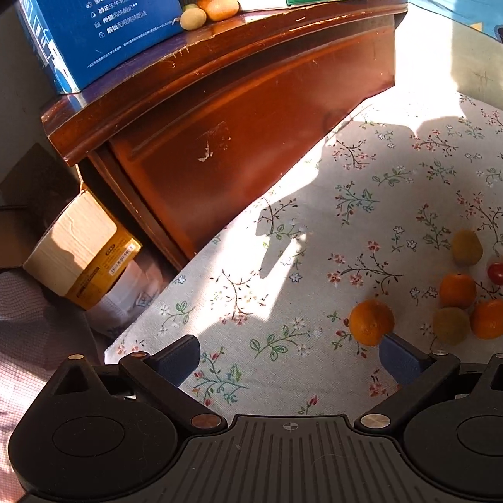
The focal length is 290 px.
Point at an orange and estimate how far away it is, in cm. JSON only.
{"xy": [371, 318], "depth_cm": 18.2}
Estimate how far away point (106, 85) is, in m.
0.14
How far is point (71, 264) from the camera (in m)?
0.27
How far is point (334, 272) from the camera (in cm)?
23.4
